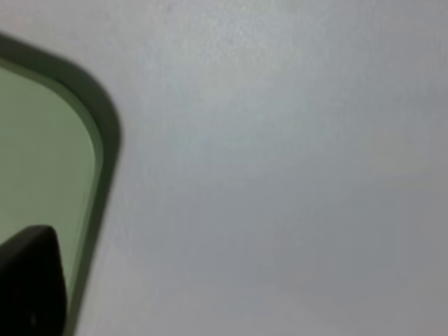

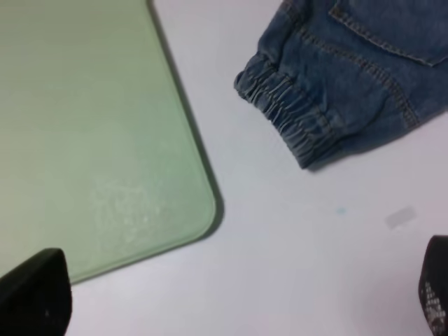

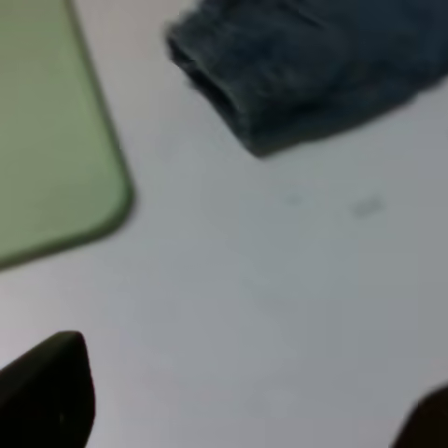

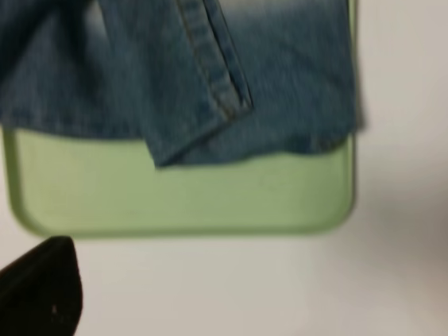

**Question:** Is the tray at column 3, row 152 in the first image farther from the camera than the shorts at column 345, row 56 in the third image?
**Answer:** no

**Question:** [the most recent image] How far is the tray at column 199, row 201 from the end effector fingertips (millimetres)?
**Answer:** 248

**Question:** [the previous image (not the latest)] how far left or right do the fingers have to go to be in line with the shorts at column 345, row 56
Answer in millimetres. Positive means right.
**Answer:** 32

